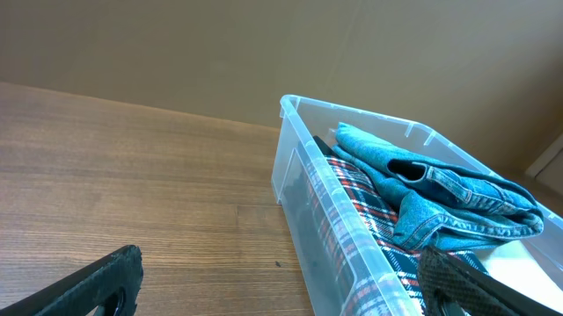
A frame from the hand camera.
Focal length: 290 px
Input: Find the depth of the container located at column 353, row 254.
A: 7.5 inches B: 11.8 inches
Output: A
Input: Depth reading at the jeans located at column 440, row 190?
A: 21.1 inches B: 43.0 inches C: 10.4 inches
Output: C
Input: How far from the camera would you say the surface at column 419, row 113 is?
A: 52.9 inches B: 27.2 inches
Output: B
